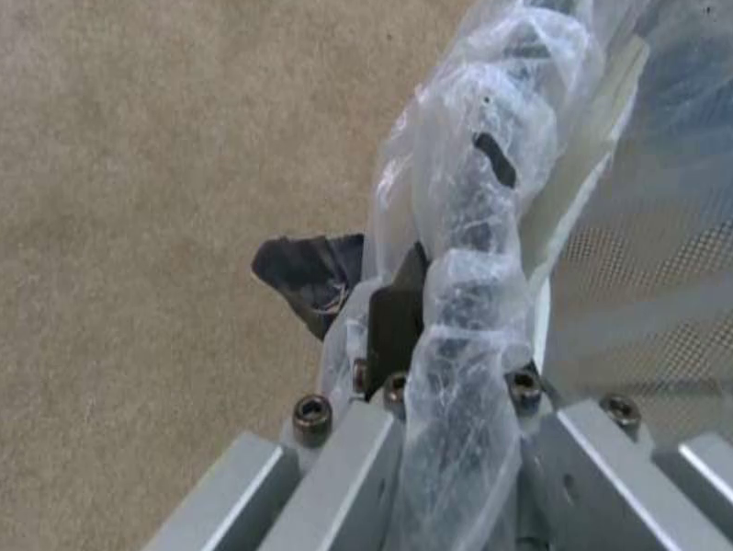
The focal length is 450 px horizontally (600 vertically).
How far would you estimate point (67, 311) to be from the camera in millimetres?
387

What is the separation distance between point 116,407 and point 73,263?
106mm

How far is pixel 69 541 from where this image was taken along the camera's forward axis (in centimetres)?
33.5

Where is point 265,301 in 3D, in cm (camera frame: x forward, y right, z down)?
(43.4, -9.4, 1.9)

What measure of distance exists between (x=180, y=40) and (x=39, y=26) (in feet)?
0.43

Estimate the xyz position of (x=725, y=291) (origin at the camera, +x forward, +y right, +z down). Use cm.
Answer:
(20.8, 17.5, 0.6)

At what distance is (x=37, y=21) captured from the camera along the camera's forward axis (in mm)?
473

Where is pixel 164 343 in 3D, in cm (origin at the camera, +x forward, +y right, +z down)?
(39.8, -17.4, 4.5)

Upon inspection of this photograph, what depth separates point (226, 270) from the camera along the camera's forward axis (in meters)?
0.43

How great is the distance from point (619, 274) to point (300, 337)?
11.12 inches

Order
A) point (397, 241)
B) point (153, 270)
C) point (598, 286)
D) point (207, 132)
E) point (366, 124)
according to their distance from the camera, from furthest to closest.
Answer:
point (366, 124)
point (207, 132)
point (153, 270)
point (598, 286)
point (397, 241)

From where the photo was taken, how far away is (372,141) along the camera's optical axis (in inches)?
21.00

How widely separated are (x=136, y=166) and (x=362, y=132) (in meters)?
0.24

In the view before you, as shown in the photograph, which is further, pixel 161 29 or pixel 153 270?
pixel 161 29

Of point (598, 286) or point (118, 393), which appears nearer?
point (598, 286)

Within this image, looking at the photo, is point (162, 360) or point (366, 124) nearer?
point (162, 360)

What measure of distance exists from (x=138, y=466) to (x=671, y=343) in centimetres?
37.5

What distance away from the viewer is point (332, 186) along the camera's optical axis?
0.50m

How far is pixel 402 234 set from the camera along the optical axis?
6.08 inches

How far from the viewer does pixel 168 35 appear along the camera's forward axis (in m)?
0.51

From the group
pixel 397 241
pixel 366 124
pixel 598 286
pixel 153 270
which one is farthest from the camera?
pixel 366 124

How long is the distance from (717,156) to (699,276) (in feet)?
0.15

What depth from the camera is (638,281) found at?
0.23 m
